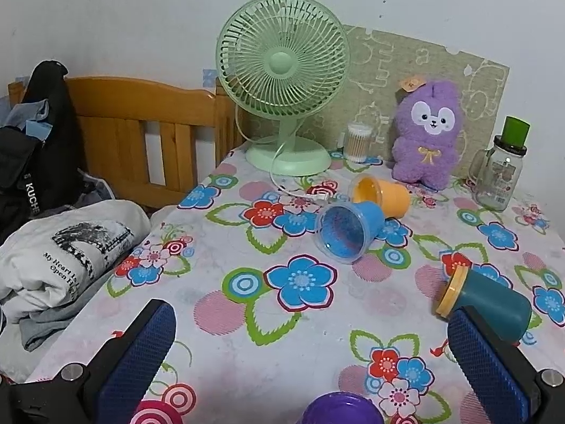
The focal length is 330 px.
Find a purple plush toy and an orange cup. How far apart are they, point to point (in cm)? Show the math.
Purple plush toy: at (429, 118), depth ≈ 60.2 cm
Orange cup: at (391, 195), depth ≈ 47.7 cm
Offset across the image ≈ 19.6 cm
Depth offset = 60.2 − 47.7 = 12.5 cm
Straight-line distance = √(offset across the image² + depth offset²) = √(19.6² + 12.5²) = 23.2 cm
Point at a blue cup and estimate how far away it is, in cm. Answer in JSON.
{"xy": [349, 227], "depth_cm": 44.2}
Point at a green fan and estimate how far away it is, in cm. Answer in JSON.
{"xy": [284, 46], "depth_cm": 46.0}
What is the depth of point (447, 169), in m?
0.621
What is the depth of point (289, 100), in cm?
52.0
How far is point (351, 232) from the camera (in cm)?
44.0
